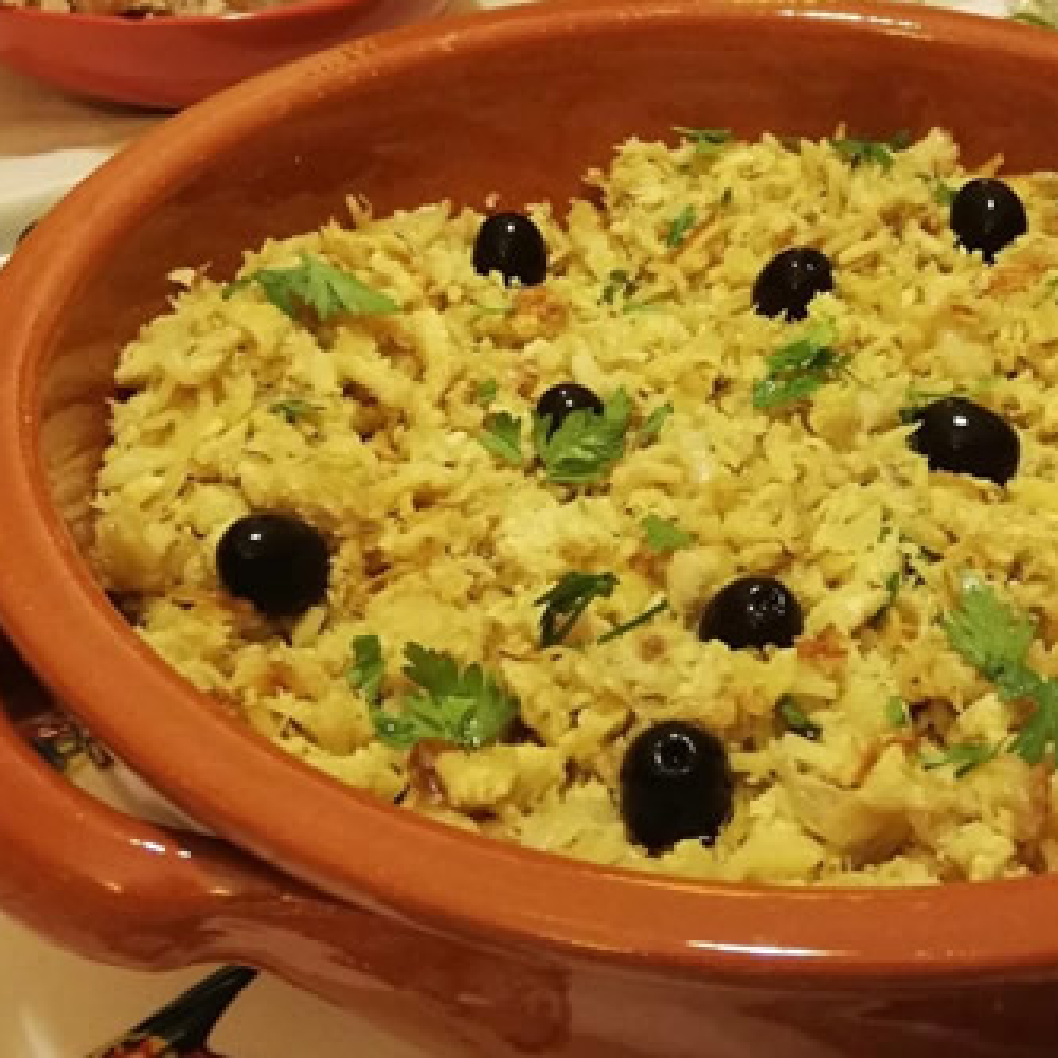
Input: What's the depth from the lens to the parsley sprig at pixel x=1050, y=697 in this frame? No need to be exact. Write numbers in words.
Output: Forty-seven centimetres.
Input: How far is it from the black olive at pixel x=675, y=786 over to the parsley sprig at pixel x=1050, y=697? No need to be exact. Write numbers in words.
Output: Seven centimetres.
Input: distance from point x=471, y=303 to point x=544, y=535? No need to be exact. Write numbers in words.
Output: Nine centimetres.
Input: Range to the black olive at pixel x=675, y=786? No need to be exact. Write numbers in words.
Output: Forty-six centimetres.
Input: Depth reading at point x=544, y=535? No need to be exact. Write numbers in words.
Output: Fifty-two centimetres.
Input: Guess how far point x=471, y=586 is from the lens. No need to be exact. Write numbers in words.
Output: Fifty-one centimetres.
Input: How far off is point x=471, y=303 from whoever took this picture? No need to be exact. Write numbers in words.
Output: Fifty-nine centimetres.
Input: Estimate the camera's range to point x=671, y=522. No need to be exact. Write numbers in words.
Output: Fifty-two centimetres.
